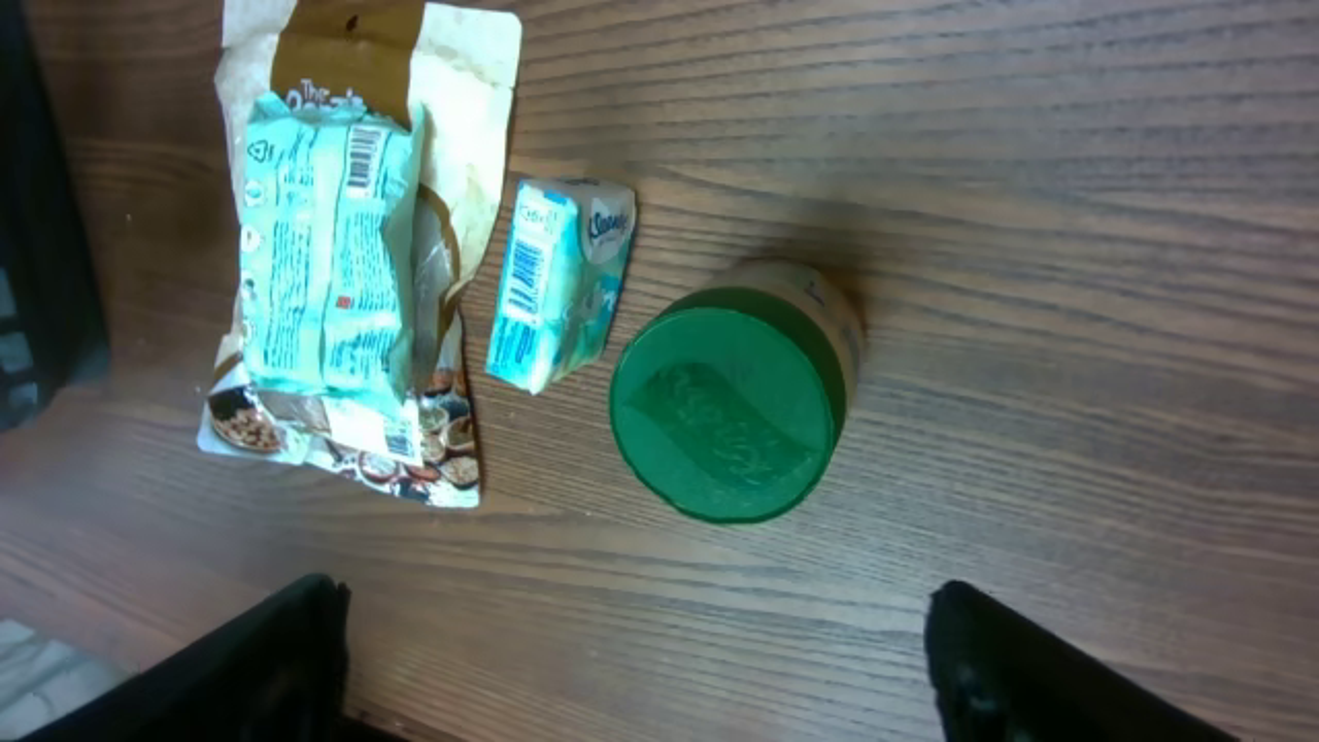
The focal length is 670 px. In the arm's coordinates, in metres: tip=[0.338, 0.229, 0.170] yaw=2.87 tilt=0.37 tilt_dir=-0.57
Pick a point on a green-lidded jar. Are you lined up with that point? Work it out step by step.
Green-lidded jar: at (734, 378)
Spot straight below the gripper: (776, 395)
Gap right in the picture ≈ -0.011 m
Gap up in the picture ≈ 0.003 m
Picture right, in the arm's axes = (cos(yaw), sin(yaw)) = (cos(2.87), sin(2.87)) = (-0.963, 0.268)
Picture up, in the arm's axes = (-sin(yaw), cos(yaw)) = (-0.268, -0.963)
Move = gap right × picture right + gap up × picture up = -0.011 × (-0.963, 0.268) + 0.003 × (-0.268, -0.963) = (0.010, -0.006) m
New position = tip + move = (0.338, 0.229) + (0.010, -0.006) = (0.348, 0.223) m
Length of the move = √(0.010² + (-0.006)²) = 0.012 m
Lined up (within 0.02 m)? 0.012 < 0.02, so yes
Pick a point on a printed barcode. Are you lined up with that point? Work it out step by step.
Printed barcode: at (363, 135)
Spot straight below the gripper: (776, 395)
Gap right in the picture ≈ -0.178 m
Gap up in the picture ≈ 0.067 m
Picture right, in the arm's axes = (cos(yaw), sin(yaw)) = (cos(2.87), sin(2.87)) = (-0.963, 0.268)
Picture up, in the arm's axes = (-sin(yaw), cos(yaw)) = (-0.268, -0.963)
Move = gap right × picture right + gap up × picture up = -0.178 × (-0.963, 0.268) + 0.067 × (-0.268, -0.963) = (0.153, -0.112) m
New position = tip + move = (0.338, 0.229) + (0.153, -0.112) = (0.491, 0.117) m
Length of the move = √(0.153² + (-0.112)²) = 0.190 m
Lined up (within 0.02 m)? 0.190 ≥ 0.02, so no
